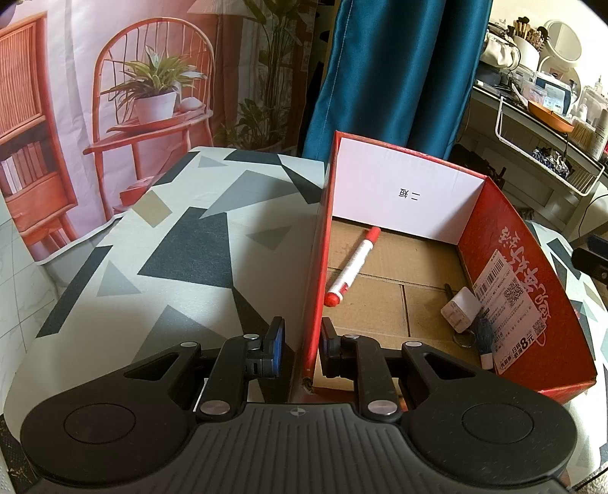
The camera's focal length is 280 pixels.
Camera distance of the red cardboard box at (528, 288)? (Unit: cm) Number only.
22.4

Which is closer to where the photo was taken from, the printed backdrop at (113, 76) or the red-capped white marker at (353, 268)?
red-capped white marker

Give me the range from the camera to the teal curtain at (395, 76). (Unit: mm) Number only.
418

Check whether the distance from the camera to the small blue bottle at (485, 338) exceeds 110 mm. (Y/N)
Y

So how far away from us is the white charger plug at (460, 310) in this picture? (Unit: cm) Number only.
27.2

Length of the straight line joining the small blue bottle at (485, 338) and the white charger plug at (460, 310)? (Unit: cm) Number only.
5.1

